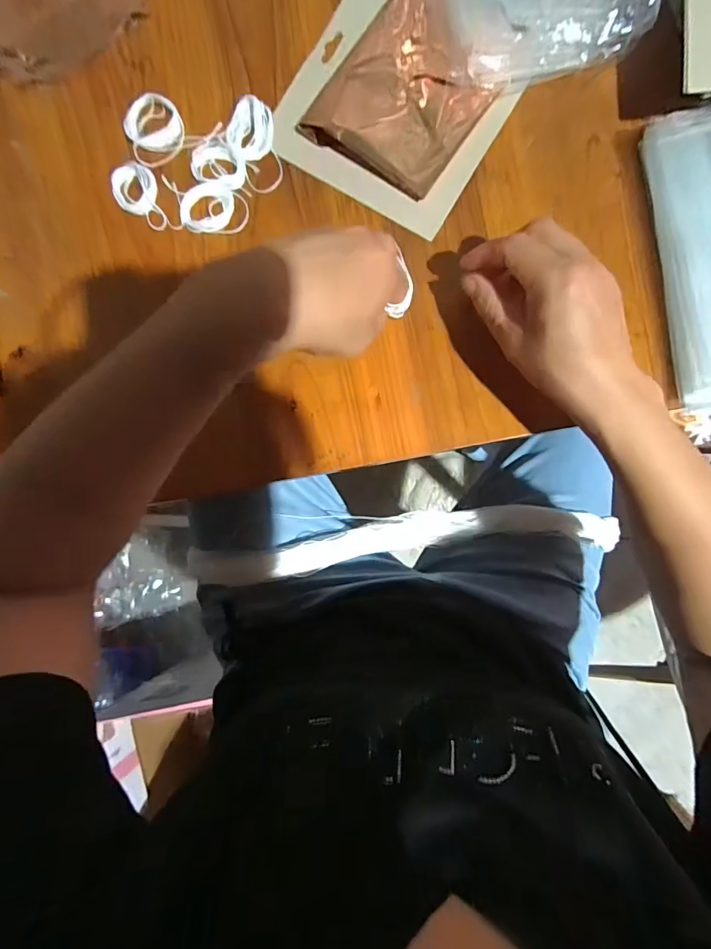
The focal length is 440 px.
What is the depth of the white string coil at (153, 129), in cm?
34.7
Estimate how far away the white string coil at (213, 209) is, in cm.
34.5
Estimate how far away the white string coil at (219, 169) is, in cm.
34.3
